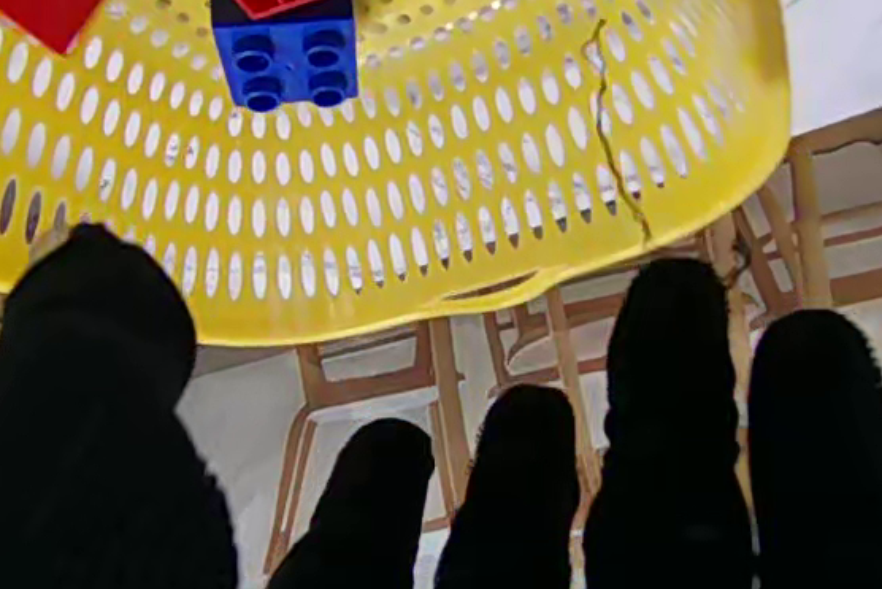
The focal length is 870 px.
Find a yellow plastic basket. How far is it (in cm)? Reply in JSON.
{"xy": [391, 208], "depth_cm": 24.2}
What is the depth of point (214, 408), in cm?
76.8
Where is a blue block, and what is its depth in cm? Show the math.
Position in the image: (286, 54)
Edges: (218, 45), (354, 40)
Size in the image = √((354 - 218)² + (45 - 40)²) = 136 px
Physical size ≈ 3.1 cm
Distance = focal length × physical size / size in the image = 870 × 3.1 / 136 = 19.8 cm
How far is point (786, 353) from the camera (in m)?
0.117
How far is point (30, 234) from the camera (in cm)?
19.3
